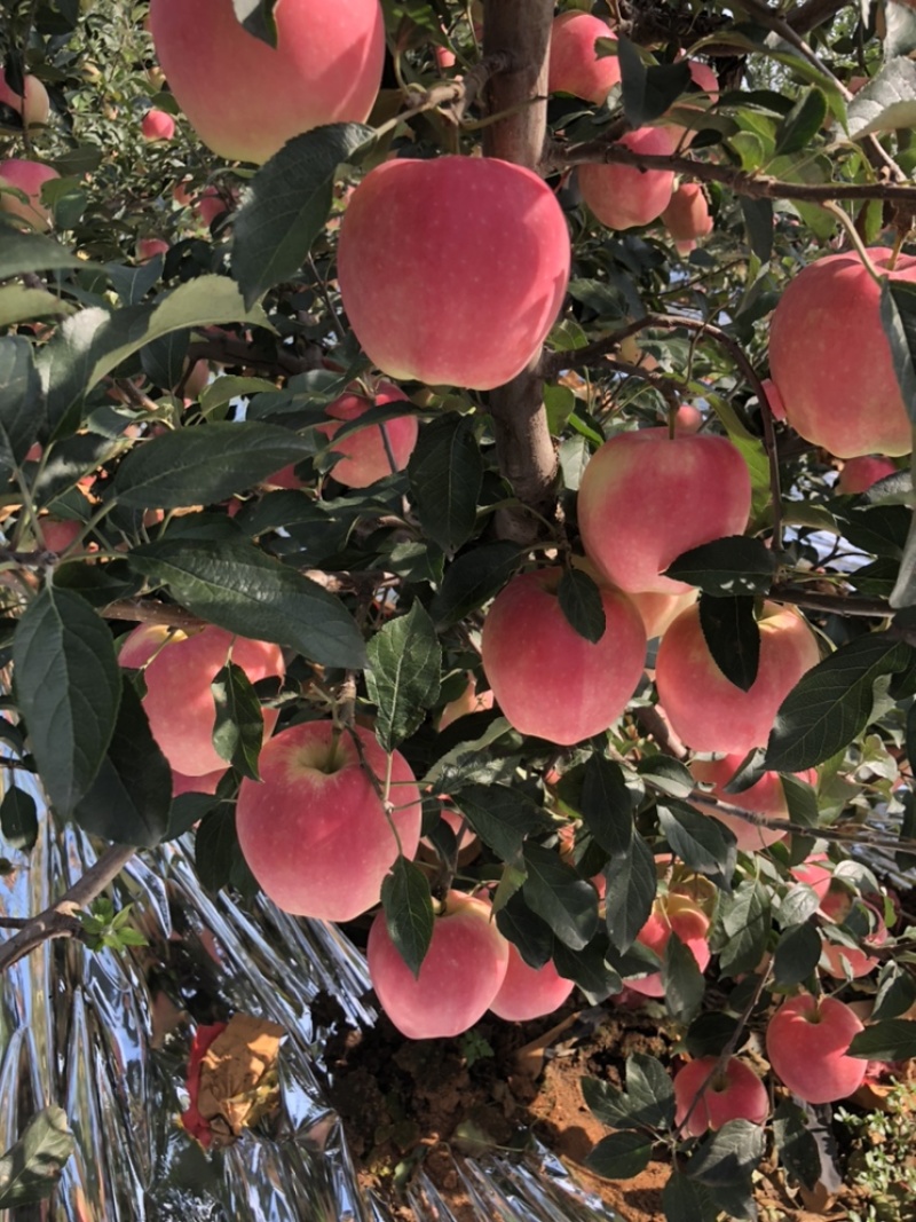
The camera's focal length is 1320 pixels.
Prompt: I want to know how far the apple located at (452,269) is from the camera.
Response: 477 mm

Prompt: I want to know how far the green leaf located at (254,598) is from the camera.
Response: 456 mm

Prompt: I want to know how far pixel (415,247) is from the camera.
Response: 472 mm

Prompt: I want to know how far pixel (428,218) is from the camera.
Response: 467 mm

